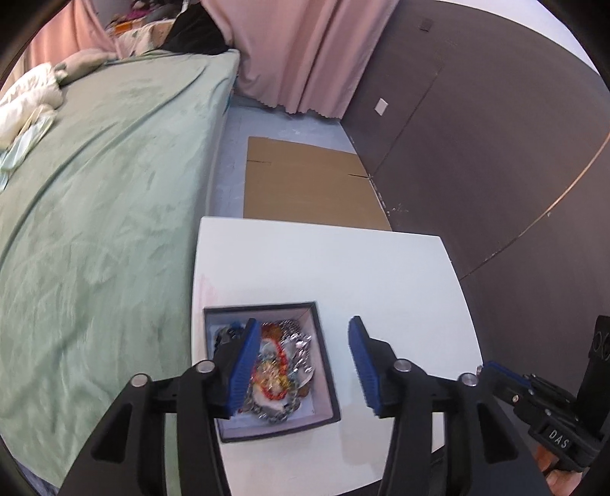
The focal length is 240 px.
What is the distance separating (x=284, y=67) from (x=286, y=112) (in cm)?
39.0

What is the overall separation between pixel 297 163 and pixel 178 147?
861mm

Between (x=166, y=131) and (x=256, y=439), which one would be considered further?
(x=166, y=131)

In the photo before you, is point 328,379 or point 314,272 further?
point 314,272

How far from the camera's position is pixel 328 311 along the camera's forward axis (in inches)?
11.18

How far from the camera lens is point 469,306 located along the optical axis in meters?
0.66

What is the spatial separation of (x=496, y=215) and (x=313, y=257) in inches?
26.12

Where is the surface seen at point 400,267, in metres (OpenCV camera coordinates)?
(0.154, 0.010, 0.358)

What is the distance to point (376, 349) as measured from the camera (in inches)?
3.60

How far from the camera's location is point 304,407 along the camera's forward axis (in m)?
0.21

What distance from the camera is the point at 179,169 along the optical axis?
13.23 inches

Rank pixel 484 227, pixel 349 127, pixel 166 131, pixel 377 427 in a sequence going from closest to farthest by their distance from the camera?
pixel 377 427, pixel 166 131, pixel 484 227, pixel 349 127

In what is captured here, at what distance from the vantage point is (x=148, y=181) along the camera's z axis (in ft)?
0.99

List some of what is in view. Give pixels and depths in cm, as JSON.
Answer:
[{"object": "table", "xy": [343, 267], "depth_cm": 32.4}]

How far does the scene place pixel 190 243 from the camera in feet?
0.93

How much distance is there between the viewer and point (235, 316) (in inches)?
7.88

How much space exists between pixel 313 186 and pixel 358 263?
833mm

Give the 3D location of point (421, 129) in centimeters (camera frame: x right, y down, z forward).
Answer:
(52.4, -59.4, 83.7)
